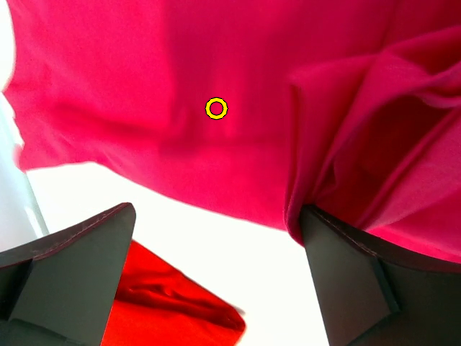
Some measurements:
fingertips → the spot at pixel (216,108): 6.0cm
